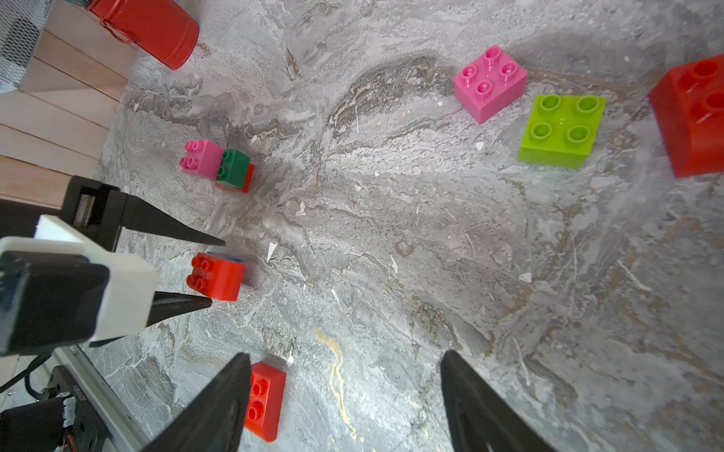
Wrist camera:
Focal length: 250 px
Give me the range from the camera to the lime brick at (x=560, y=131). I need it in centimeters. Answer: 14.3 centimeters
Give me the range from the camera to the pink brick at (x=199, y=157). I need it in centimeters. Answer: 24.5 centimeters
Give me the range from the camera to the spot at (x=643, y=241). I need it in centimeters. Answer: 13.2 centimeters
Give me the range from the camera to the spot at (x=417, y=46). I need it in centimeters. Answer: 22.3 centimeters
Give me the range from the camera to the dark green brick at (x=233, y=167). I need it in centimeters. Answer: 25.4 centimeters
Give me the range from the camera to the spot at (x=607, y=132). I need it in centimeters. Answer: 14.8 centimeters
